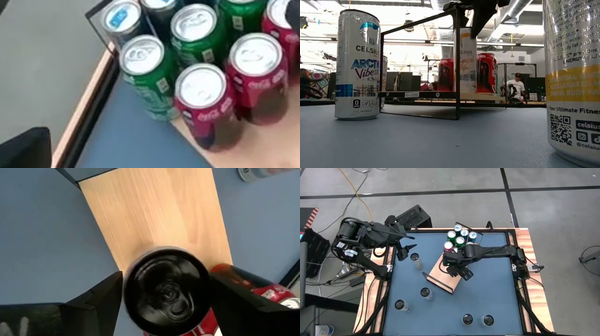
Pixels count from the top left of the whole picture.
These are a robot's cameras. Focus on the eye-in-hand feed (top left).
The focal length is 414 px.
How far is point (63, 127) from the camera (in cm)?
153.3
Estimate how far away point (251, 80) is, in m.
0.438
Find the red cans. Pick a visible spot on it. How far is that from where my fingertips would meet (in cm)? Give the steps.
Where the fingertips would meet: pixel (194, 145), depth ≈ 11.0 cm
Red cans: pixel (235, 83), depth ≈ 45.5 cm
Forward = object depth - fingertip depth = 45.5 - 11.0 = 34.5 cm
Right of the fingertips ≈ 7.8 cm
Down from the fingertips ≈ -0.8 cm
Straight-line distance = sqrt(forward^2 + right^2 + down^2) = sqrt(34.5^2 + 7.8^2 + (-0.8)^2) = 35.4 cm
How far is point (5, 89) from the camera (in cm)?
171.1
